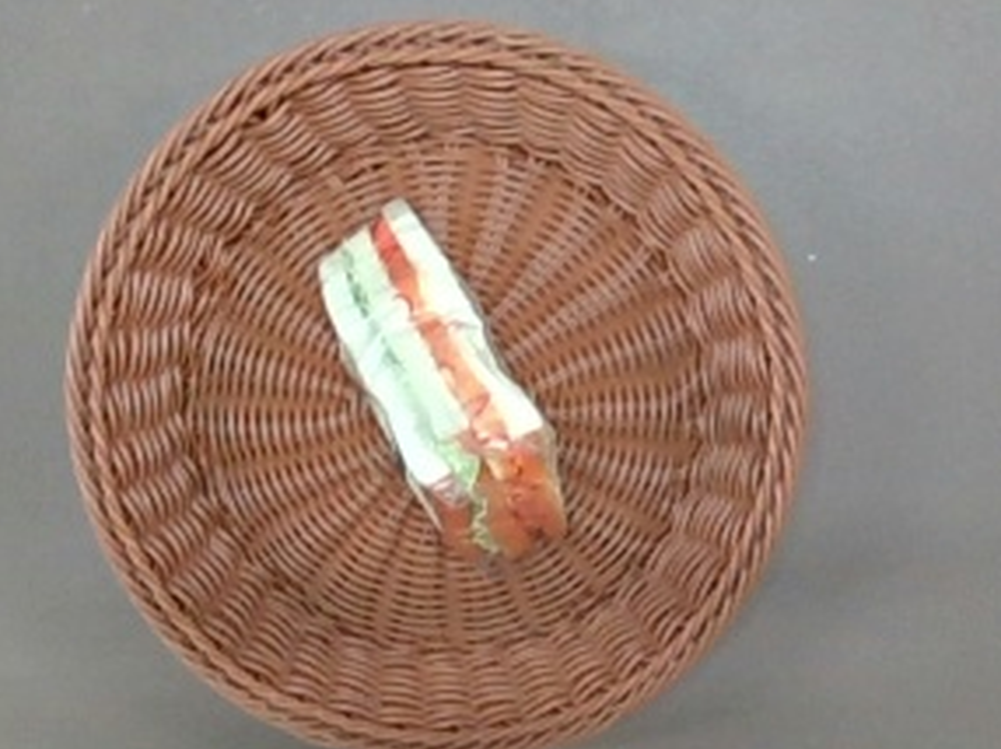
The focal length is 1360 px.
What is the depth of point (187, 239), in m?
0.55
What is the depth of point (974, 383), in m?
0.59
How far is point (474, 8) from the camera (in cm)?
56.1
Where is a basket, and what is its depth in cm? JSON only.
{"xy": [218, 393], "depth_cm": 58.2}
